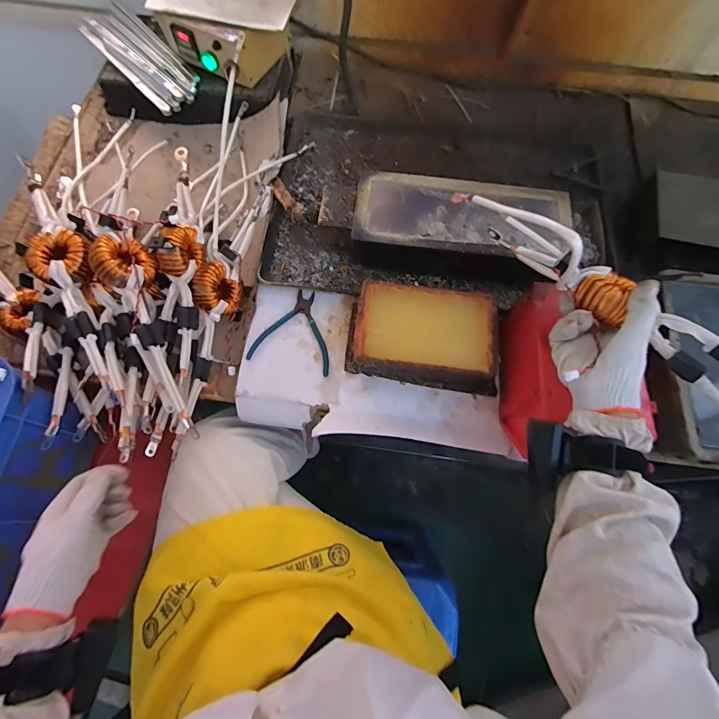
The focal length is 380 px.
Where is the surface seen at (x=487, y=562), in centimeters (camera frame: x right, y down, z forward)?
(38.1, 60.6, 114.5)

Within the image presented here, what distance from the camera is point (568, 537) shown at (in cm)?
34.9

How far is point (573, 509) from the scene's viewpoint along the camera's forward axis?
1.167 ft

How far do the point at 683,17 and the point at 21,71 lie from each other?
5.141ft

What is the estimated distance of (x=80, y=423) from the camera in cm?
55.6

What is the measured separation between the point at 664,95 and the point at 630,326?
0.832 meters

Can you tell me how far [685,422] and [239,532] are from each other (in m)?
0.622

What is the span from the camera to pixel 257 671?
36.9 cm

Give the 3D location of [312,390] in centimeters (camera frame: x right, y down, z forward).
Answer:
(-7.2, 4.8, 58.1)

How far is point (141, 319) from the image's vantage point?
1.678ft

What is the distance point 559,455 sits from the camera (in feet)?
1.290

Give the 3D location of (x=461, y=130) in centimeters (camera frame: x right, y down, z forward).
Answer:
(21.0, -47.2, 78.9)

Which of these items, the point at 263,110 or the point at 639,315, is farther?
the point at 263,110

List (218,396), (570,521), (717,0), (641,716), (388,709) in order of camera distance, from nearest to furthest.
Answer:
(641,716) < (388,709) < (570,521) < (218,396) < (717,0)

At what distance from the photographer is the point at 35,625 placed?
347 millimetres

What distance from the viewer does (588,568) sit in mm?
333

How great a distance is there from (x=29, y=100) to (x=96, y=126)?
0.550m

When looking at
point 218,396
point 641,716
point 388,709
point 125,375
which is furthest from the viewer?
point 218,396

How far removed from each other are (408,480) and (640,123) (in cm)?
113.1

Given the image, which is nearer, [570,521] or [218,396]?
[570,521]

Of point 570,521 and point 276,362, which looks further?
point 276,362

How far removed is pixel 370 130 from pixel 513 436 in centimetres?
65.9

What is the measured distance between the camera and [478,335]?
550mm
